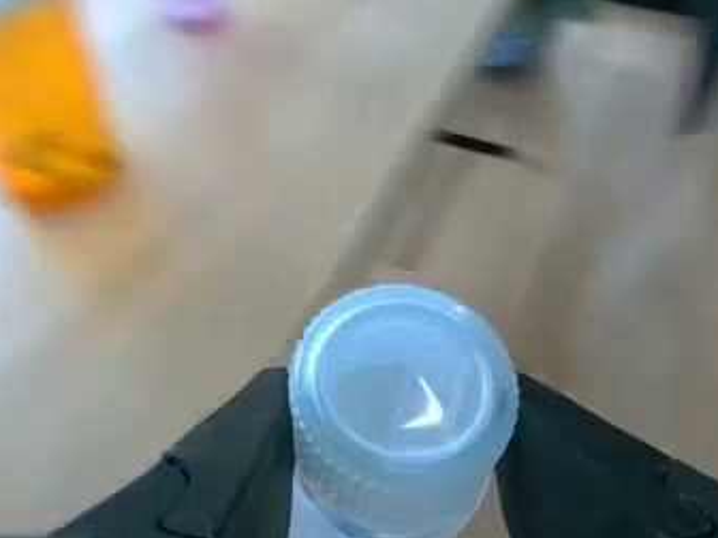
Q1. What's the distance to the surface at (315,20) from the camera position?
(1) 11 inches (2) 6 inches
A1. (1)

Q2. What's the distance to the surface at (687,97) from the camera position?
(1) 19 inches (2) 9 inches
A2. (1)

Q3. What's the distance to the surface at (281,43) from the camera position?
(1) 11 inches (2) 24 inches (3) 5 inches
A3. (1)

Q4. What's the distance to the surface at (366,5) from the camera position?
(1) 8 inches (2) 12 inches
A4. (2)

